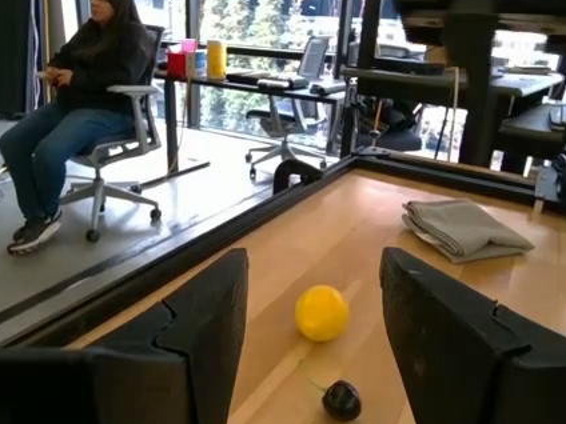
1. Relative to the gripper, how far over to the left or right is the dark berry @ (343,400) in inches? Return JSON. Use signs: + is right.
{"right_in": 1.3}
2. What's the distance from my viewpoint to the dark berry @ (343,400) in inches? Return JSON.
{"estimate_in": 11.1}
